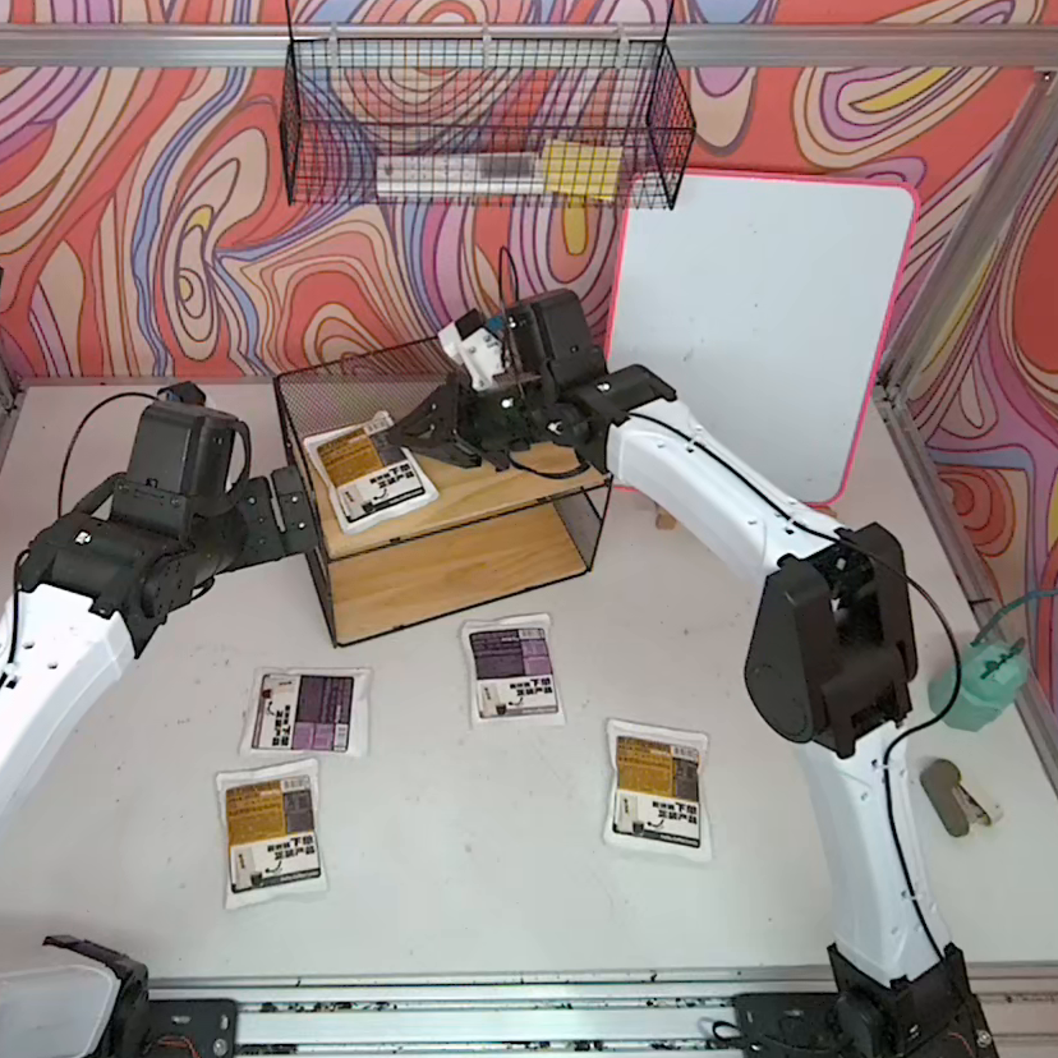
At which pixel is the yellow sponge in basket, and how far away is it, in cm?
(602, 168), 92.6 cm
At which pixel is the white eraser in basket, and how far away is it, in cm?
(469, 171), 82.9 cm
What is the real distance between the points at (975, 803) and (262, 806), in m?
0.66
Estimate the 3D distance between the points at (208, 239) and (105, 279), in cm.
14.5
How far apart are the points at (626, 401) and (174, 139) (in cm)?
59.8
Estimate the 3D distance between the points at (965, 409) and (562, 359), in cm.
66.2
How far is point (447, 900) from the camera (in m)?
0.83
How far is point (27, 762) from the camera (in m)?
0.47
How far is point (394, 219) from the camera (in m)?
1.10
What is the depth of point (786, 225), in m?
0.92
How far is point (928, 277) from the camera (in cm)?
115.4
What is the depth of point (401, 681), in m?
0.96
